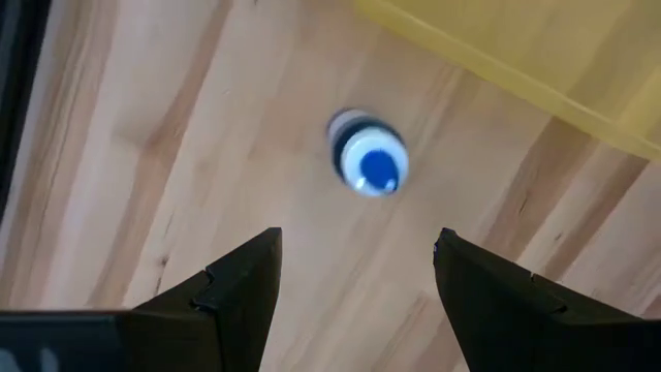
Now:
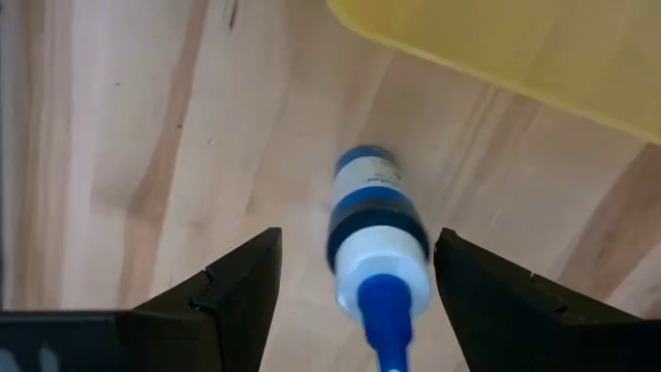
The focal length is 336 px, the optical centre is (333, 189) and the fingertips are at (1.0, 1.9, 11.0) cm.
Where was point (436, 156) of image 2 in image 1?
[405, 117]
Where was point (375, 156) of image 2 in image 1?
[361, 118]
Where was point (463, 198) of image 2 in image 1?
[424, 152]
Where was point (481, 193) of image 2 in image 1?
[436, 150]
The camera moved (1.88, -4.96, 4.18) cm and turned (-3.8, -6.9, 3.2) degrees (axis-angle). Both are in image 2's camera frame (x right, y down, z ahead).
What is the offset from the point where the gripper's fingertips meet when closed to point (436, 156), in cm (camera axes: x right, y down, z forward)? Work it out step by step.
Same point in image 1: (405, 117)
Lens distortion: small
Corrected for the turn = (405, 117) rotated by (3.8, 6.9, -3.2) degrees = (445, 85)
Disparity in y = 85 − 156 = -71 px
Pixels from centre = 85 − 189 = -104 px
Depth = (focal length × move down − pixels from centre × move ahead) ÷ disparity = (336 × (-4.96) − (-104) × 4.18) ÷ (-71) = (-1666.56 − (-434.72)) ÷ (-71) = -1231.84 ÷ (-71) = 17.3 cm
Right of the camera = (x − centre x) × depth ÷ focal length = (436 − 333) × 17.3 ÷ 336 = 5.3 cm
Down from the camera = (y − centre y) × depth ÷ focal length = (156 − 189) × 17.3 ÷ 336 = -1.7 cm
Offset = (right, down, depth) − fingertips = (5.3, -1.7, 17.3) − (1.0, 1.9, 11.0) = (4.3, -3.6, 6.3) cm
Between the fingers? no
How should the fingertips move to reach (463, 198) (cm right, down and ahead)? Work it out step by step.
Same point in image 1: (424, 152)
Lens distortion: small
Corrected for the turn = (424, 152) rotated by (3.8, 6.9, -3.2) degrees = (467, 121)
Disparity in y = 121 − 198 = -77 px
Pixels from centre = 121 − 189 = -68 px
Depth = (focal length × move down − pixels from centre × move ahead) ÷ disparity = (336 × (-4.96) − (-68) × 4.18) ÷ (-77) = (-1666.56 − (-284.24)) ÷ (-77) = -1382.32 ÷ (-77) = 18.0 cm
Right of the camera = (x − centre x) × depth ÷ focal length = (463 − 333) × 18.0 ÷ 336 = 7.0 cm
Down from the camera = (y − centre y) × depth ÷ focal length = (198 − 189) × 18.0 ÷ 336 = 0.5 cm
Offset = (right, down, depth) − fingertips = (7.0, 0.5, 18.0) − (1.0, 1.9, 11.0) = (6.0, -1.4, 7.0) cm
Between the fingers? no
